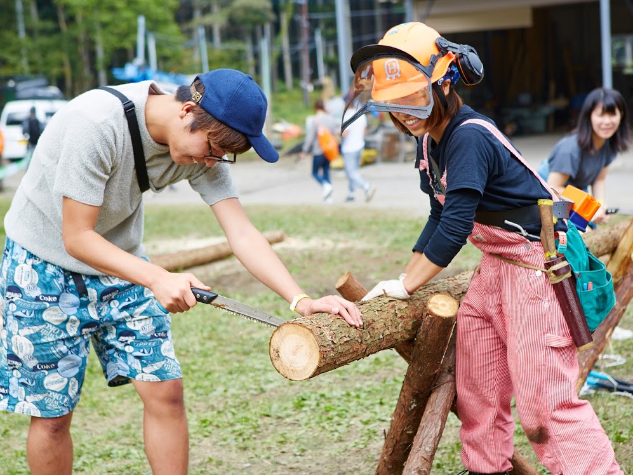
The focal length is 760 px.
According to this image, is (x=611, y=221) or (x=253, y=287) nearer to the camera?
(x=253, y=287)

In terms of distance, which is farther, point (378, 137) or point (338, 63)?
point (338, 63)

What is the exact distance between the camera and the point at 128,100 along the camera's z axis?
270 cm

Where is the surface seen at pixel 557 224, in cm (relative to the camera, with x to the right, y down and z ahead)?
(90, -5, 282)

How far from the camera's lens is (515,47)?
24738 mm

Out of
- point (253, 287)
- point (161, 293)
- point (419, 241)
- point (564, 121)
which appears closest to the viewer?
point (161, 293)

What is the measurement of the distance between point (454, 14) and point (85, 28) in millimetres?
27239

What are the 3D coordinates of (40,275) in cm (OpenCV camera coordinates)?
(-103, 14, 282)

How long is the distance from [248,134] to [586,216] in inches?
62.3

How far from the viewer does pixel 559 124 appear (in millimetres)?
23867

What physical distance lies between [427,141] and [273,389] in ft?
8.00

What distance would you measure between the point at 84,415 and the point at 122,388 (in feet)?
1.55

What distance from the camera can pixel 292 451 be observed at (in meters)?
3.95

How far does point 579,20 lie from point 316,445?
24372mm

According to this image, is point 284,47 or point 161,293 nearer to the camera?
point 161,293

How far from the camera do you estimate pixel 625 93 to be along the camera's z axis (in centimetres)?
2372

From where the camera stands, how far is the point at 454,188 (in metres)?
2.56

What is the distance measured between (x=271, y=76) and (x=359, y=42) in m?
6.00

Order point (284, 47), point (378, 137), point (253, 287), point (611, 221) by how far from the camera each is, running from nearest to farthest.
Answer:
1. point (253, 287)
2. point (611, 221)
3. point (378, 137)
4. point (284, 47)

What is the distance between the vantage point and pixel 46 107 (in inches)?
1040

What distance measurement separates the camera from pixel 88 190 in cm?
256

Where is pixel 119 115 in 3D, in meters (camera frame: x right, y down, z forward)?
(-0.69, -0.43, 2.65)

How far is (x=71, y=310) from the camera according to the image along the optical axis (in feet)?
9.29
